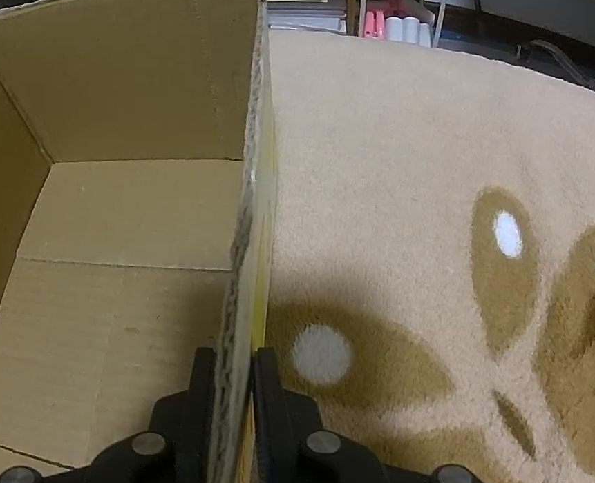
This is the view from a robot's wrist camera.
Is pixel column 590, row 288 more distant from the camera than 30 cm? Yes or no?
No
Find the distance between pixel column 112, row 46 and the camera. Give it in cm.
It's about 16.1 cm away.
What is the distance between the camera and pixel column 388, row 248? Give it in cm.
Roughly 21.4 cm.
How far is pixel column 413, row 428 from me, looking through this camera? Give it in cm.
Maybe 16.5 cm.
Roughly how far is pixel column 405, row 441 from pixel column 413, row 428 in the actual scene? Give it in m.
Around 0.007 m.
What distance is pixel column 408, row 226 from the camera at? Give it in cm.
Roughly 22.1 cm from the viewpoint.
